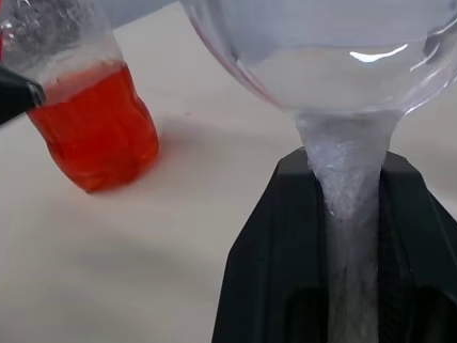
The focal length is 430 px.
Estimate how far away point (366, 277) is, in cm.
7.3
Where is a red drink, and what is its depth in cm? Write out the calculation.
Location: (98, 133)
Edges: (71, 76), (121, 184)
Span in pixels = √((121 - 71)² + (184 - 76)²) = 119 px
Actual span ≈ 7.7 cm
Distance from the camera = focal length × actual span / span in pixels = 430 × 7.7 / 119 = 27.8 cm
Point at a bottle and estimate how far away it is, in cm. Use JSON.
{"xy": [46, 31], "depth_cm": 23.4}
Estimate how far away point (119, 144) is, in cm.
27.0
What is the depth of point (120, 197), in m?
0.287
